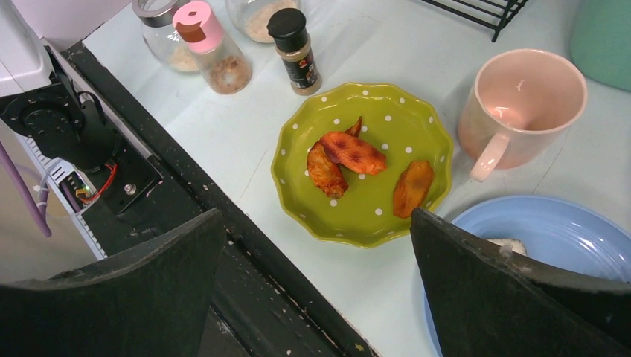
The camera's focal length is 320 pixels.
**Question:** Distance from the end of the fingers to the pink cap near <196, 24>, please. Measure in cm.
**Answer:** about 30.5 cm

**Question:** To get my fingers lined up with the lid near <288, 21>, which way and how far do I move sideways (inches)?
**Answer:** left by 1.2 in

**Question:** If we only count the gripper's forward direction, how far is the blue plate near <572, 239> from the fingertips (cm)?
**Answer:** about 6.1 cm

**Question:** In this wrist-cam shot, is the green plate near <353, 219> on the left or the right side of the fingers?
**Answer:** right

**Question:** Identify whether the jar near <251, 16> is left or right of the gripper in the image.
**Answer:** left

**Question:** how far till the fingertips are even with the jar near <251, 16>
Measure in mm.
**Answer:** about 404 mm

